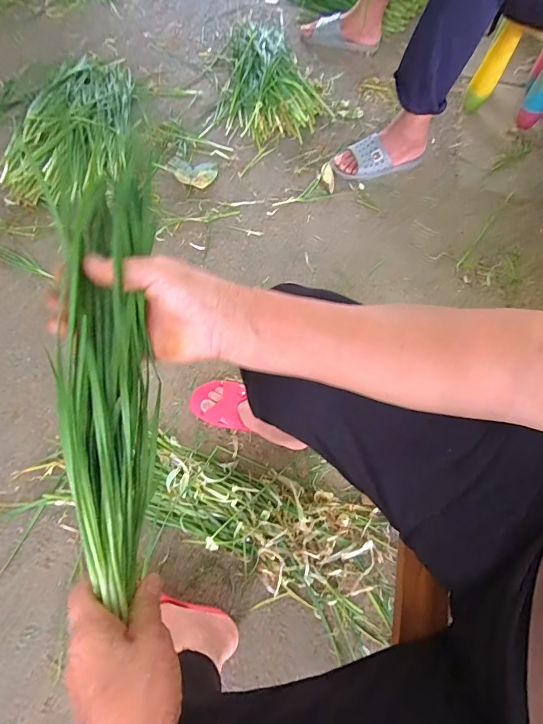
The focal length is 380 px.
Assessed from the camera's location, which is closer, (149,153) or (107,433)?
(107,433)

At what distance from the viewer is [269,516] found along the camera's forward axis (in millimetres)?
662

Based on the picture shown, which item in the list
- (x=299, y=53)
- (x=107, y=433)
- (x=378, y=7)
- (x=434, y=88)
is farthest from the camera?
(x=299, y=53)

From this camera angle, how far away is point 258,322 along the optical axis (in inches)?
10.73

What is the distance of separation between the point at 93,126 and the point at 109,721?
45.84 inches

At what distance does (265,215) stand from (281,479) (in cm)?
62.6

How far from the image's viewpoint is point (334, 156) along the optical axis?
967mm

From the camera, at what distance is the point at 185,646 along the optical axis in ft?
1.581

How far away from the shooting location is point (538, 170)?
947 mm

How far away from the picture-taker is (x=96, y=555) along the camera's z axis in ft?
0.841

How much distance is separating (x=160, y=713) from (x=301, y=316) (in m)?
0.244

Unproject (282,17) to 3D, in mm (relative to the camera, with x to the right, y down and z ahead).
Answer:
(32, -1021, 1133)

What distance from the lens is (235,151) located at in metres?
1.012

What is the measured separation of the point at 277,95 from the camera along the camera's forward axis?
0.997 metres

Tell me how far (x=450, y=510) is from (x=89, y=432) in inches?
11.07

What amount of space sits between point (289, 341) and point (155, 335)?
0.101m

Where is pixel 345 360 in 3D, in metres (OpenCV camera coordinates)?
(0.053, -0.001, 0.275)

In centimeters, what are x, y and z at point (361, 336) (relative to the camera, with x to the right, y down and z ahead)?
(6.4, -1.8, 27.3)

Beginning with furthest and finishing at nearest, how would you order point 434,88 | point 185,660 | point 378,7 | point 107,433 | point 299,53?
point 299,53, point 378,7, point 434,88, point 185,660, point 107,433

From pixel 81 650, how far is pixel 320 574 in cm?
49.9

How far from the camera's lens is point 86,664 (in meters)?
0.217

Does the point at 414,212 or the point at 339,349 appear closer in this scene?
the point at 339,349

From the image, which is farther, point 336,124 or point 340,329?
point 336,124
